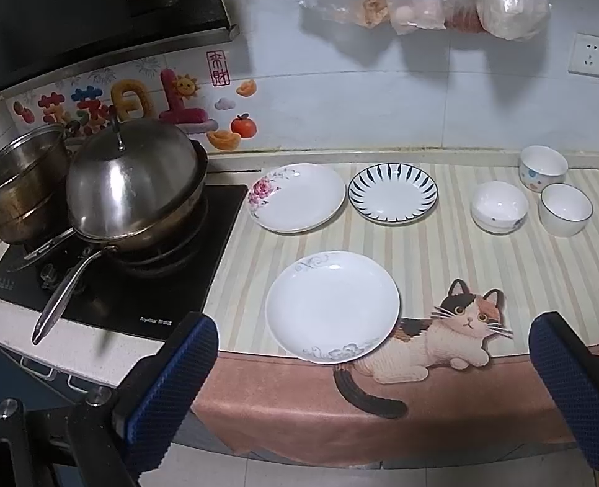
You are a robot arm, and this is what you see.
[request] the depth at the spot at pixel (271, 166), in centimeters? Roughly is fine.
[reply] 83
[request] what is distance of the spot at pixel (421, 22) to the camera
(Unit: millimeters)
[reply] 487
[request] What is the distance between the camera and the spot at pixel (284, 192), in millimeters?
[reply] 807
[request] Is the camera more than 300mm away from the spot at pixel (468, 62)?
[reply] Yes
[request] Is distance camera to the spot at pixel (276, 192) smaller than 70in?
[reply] Yes
